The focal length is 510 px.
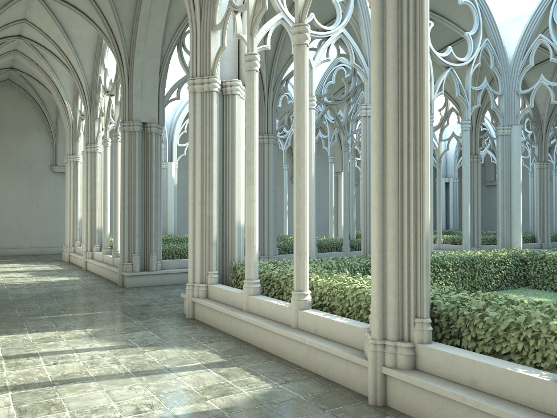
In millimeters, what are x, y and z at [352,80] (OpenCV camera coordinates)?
(2441, -4216, 16580)

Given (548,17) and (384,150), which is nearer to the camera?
(384,150)

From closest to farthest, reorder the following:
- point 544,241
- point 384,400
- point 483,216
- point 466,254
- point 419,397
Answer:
1. point 419,397
2. point 384,400
3. point 466,254
4. point 544,241
5. point 483,216

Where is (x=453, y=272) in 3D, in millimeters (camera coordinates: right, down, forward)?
(3681, 1334, 10597)

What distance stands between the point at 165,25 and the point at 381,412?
35.9ft

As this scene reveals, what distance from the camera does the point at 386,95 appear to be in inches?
182

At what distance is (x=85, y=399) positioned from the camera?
15.5 ft

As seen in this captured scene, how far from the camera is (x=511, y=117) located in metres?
12.9

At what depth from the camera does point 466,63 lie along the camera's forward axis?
39.8 feet

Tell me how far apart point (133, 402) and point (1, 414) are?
43.1 inches

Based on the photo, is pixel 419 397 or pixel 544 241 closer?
pixel 419 397

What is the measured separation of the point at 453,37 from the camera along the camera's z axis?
16387 millimetres

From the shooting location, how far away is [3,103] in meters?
22.3

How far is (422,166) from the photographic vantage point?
4.52 meters

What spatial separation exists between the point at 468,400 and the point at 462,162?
938 cm

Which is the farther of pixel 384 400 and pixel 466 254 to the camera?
pixel 466 254

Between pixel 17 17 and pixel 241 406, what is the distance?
15053 millimetres

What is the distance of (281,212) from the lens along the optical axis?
29.7m

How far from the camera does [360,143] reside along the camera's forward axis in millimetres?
25154

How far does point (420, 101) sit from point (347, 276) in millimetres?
3142

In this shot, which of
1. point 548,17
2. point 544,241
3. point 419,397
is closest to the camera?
point 419,397

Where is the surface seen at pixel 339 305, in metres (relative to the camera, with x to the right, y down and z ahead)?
(0.74, 1.16, 6.08)

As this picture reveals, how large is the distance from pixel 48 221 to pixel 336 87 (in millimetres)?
14293
